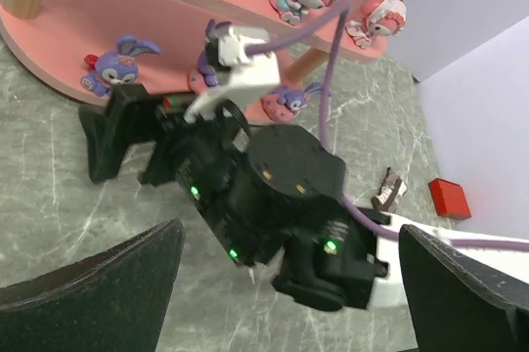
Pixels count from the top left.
To be level with the bunny at pixel (283, 104), the gripper must still advance 33.2 cm.
With the gripper as reference, the bottom tier at pixel (94, 4) sits to the left.
Laterally, the bunny at pixel (283, 104) lies away from the gripper tips by 2.8 cm to the left.
Along the gripper's pointing direction, the toy at pixel (115, 67) lies ahead of the fingertips by 21.8 cm.
